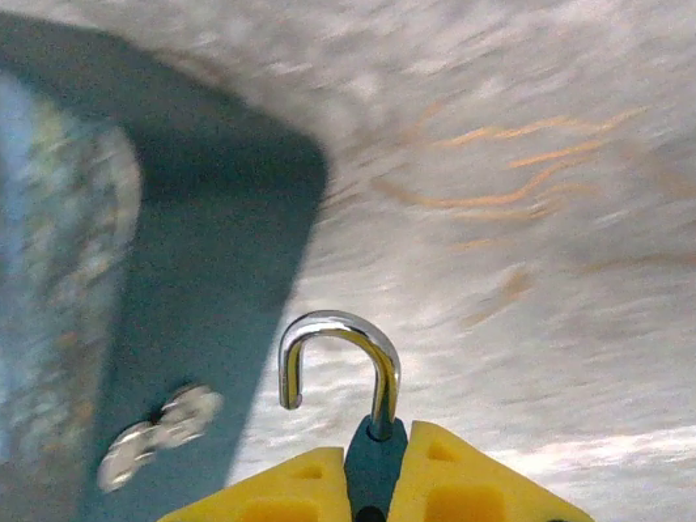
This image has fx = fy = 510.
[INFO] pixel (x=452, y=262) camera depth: 14.6cm
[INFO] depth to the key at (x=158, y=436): 14.7cm
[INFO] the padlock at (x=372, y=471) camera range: 7.8cm
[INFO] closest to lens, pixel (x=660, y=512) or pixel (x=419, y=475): pixel (x=419, y=475)
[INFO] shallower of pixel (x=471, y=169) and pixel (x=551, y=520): pixel (x=551, y=520)
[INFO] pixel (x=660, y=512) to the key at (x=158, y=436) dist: 13.8cm
